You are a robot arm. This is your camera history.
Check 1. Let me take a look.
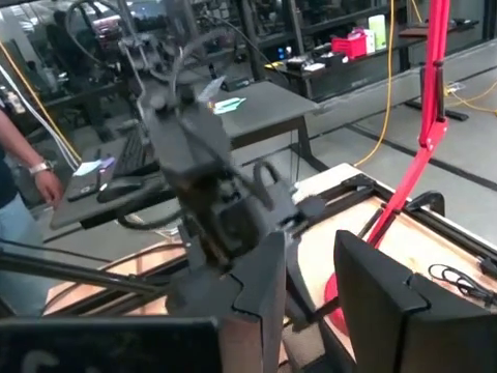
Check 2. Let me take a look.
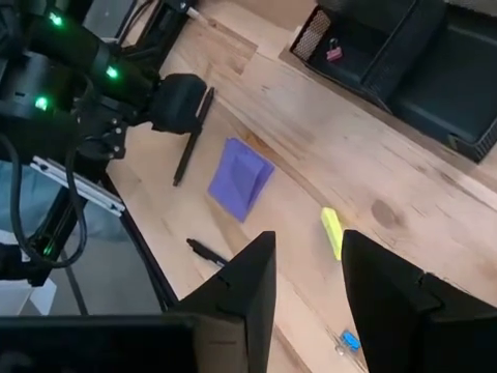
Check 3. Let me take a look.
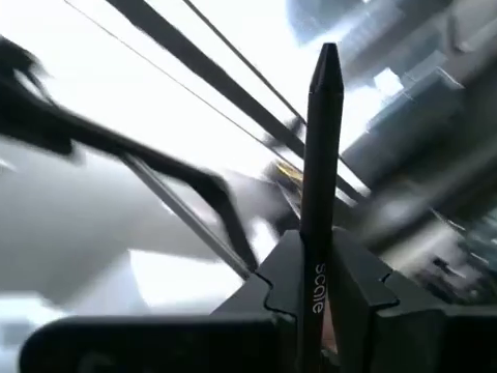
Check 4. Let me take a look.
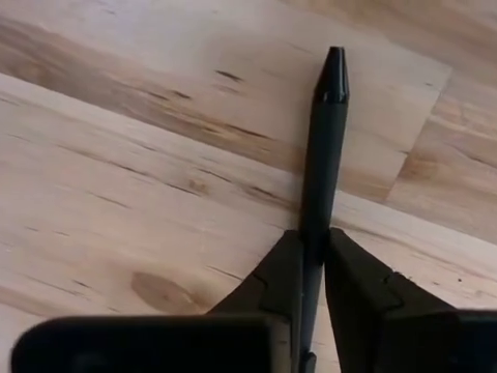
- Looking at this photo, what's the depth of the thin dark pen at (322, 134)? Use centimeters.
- roughly 9.3 centimetres
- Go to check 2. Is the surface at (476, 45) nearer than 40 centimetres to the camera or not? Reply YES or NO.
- YES
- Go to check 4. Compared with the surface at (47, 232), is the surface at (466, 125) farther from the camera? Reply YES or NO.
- NO
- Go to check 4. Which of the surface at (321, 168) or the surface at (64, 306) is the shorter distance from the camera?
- the surface at (321, 168)
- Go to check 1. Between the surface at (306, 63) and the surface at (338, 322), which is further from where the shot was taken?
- the surface at (306, 63)
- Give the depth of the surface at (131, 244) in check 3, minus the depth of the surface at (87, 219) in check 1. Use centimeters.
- 172.9 centimetres
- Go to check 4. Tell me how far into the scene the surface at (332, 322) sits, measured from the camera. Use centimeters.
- roughly 8.4 centimetres
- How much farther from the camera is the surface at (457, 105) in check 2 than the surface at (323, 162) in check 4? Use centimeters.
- 16.4 centimetres
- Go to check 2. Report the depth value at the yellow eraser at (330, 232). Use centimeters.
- roughly 30.9 centimetres
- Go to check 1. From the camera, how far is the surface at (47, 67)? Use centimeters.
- roughly 352.6 centimetres
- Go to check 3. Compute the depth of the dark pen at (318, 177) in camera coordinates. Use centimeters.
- roughly 9.4 centimetres
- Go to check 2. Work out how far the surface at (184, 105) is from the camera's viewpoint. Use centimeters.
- roughly 34.1 centimetres
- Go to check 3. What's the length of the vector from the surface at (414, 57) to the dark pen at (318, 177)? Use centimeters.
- roughly 285.3 centimetres
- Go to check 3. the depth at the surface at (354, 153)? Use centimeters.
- roughly 334.6 centimetres
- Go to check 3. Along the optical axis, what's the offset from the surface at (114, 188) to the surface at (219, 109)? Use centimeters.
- roughly -118.6 centimetres
